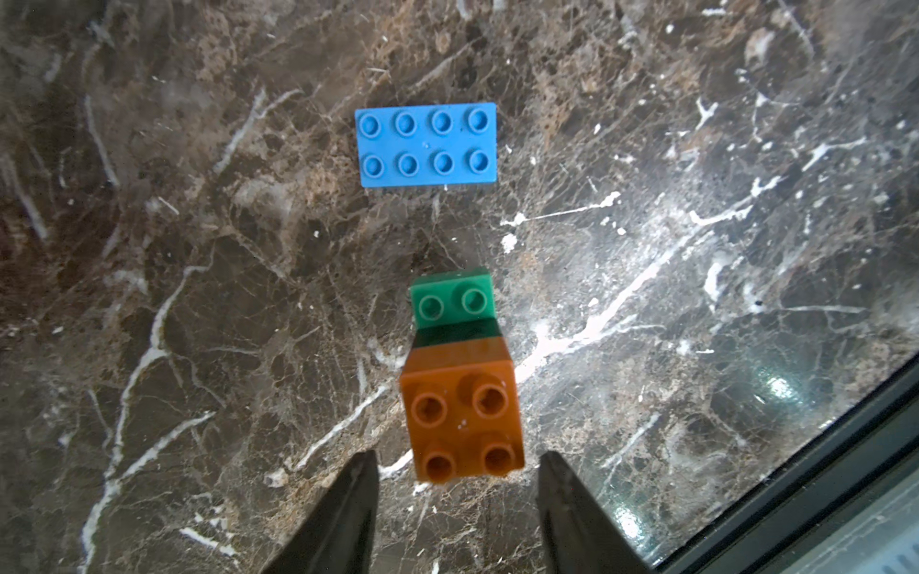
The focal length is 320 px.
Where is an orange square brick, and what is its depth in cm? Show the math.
Pixel: (457, 383)
Opposite edges: (407, 418), (518, 403)
Apparent size = sqrt((518 - 407)**2 + (418 - 403)**2) = 112 px
True size ~ 3.0 cm
Distance = focal length * true size / apparent size = 320 * 3.0 / 112 = 8.6 cm
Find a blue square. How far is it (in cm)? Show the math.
Pixel: (419, 144)
Opposite edges: (358, 148), (496, 142)
Apparent size = sqrt((496 - 358)**2 + (148 - 142)**2) = 138 px
True size ~ 6.3 cm
Distance = focal length * true size / apparent size = 320 * 6.3 / 138 = 14.6 cm
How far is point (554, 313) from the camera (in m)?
0.183
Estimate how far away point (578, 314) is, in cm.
18.3
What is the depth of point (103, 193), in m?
0.173
